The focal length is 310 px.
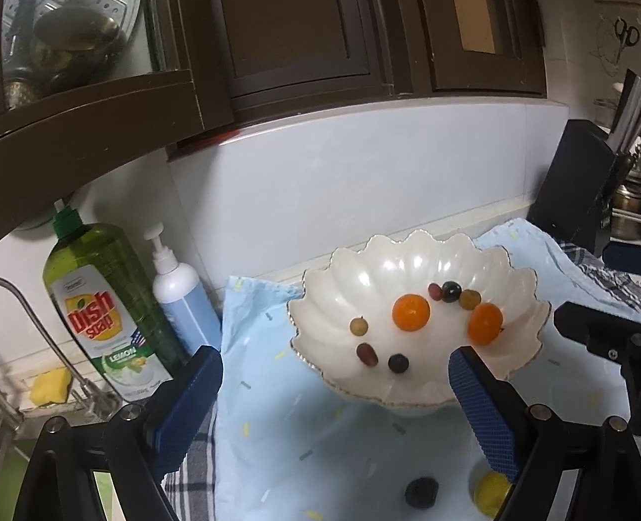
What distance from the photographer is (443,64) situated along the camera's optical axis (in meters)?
0.414

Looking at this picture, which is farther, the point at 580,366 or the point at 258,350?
the point at 258,350

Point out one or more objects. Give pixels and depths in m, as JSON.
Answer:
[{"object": "green dish soap bottle", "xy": [103, 310], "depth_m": 0.251}, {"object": "white-and-blue pump bottle", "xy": [181, 295], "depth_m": 0.317}, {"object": "dark round fruit", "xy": [422, 493], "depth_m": 0.174}, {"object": "checked towel", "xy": [193, 475], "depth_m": 0.225}, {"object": "light blue cloth", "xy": [298, 445], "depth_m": 0.249}]

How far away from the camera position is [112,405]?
329 millimetres

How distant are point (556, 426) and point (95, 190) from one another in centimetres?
43.6

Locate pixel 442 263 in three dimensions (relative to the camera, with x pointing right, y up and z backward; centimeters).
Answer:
(16.8, -0.3, -40.2)

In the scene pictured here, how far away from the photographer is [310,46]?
0.431 meters

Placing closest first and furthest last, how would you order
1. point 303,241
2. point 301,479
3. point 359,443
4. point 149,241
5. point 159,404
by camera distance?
point 159,404 < point 301,479 < point 359,443 < point 149,241 < point 303,241

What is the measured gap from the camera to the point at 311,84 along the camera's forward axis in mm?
456

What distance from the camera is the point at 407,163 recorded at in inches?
16.12

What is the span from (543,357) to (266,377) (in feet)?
1.046

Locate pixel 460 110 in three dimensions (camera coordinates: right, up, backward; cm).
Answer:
(21.0, 22.9, -39.2)

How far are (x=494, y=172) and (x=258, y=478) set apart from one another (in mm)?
558

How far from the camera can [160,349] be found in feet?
1.006

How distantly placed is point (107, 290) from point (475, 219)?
21.36 inches

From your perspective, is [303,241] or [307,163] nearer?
[307,163]

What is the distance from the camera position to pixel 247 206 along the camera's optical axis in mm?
372

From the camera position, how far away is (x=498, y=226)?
468mm
